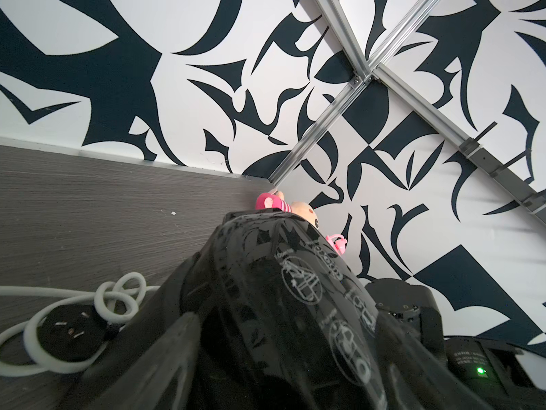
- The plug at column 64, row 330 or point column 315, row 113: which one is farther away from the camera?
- point column 315, row 113
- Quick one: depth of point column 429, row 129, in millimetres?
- approx. 576 mm
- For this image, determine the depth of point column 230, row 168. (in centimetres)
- approx. 67.1 cm
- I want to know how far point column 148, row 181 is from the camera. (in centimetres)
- approx. 41.9 cm
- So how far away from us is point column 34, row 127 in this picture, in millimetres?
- approx. 335 mm
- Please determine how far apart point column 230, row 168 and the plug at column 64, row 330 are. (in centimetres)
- approx. 50.6 cm
